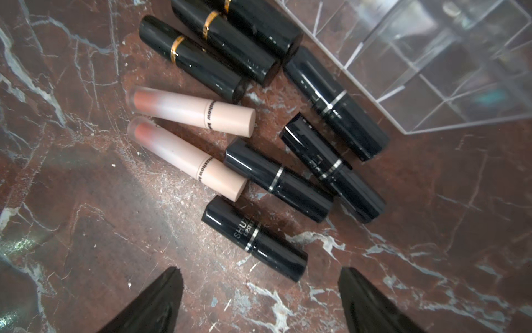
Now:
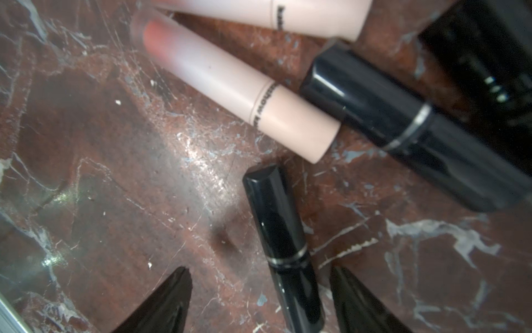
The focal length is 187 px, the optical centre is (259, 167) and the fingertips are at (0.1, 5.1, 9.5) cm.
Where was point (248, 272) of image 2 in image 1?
[203, 281]
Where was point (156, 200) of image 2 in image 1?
[137, 232]
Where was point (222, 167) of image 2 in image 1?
[184, 206]
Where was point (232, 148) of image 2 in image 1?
[190, 193]
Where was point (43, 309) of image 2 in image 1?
out of view
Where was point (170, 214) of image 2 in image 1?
[147, 241]
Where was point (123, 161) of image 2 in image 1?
[114, 205]
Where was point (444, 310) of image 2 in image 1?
[326, 291]
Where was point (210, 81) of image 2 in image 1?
[173, 157]
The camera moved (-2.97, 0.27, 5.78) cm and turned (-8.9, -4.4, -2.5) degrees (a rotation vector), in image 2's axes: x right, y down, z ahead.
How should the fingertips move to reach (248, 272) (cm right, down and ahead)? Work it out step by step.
Same point in image 1: (203, 281)
Lens distortion: small, but non-square pixels can throw off triangulation
Estimated depth ~ 10.9 cm
Right of the camera ~ -0.7 cm
Down from the camera ~ 5.7 cm
Offset = (right, down, depth) - fingertips = (-0.7, 5.7, 10.9) - (0.1, 5.1, 9.5) = (-0.8, 0.6, 1.4) cm
Between the fingers? maybe
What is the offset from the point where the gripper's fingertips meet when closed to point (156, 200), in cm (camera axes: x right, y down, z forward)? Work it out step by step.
Same point in image 1: (137, 232)
Lens distortion: small
With the camera's turn undone = (137, 232) rotated by (8.9, 4.4, 2.5) degrees = (159, 194)
Parallax in y = 194 - 200 = -6 px, too small to triangulate
Estimated depth ~ 11.4 cm
Right of the camera ~ -6.3 cm
Down from the camera ~ 1.8 cm
Offset = (right, down, depth) - fingertips = (-6.3, 1.8, 11.4) - (0.1, 5.1, 9.5) = (-6.4, -3.3, 1.9) cm
Between the fingers? no
